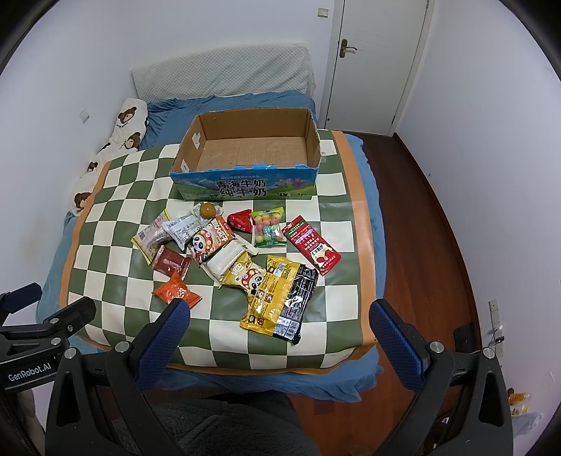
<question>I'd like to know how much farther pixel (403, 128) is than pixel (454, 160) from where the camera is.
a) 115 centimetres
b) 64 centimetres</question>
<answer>b</answer>
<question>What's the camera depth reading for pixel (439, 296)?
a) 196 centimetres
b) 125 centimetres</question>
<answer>b</answer>
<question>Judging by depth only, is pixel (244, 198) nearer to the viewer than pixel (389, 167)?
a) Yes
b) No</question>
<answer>a</answer>
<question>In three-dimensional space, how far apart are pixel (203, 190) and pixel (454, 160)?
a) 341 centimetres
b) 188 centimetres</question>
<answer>b</answer>
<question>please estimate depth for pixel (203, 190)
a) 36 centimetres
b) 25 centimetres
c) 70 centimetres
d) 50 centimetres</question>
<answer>d</answer>
